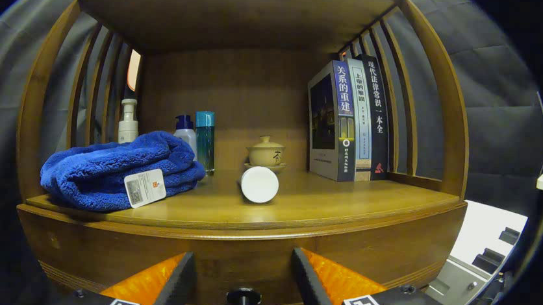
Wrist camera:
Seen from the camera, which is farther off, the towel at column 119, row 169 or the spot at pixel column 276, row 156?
spot at pixel column 276, row 156
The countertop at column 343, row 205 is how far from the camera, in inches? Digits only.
8.0
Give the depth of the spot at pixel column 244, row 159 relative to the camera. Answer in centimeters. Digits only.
52.0
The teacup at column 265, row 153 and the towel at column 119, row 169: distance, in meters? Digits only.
0.298
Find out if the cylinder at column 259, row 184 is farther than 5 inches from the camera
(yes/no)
yes
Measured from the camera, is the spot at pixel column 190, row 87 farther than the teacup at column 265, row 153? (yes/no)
yes
